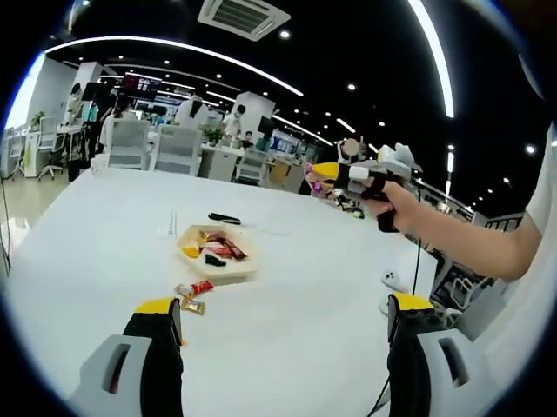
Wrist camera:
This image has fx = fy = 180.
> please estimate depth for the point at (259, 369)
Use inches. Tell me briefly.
8.2 inches, roughly.
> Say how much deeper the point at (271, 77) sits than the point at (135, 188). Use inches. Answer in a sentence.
That's about 100.2 inches.
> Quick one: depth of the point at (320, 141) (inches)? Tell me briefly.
Around 212.2 inches.
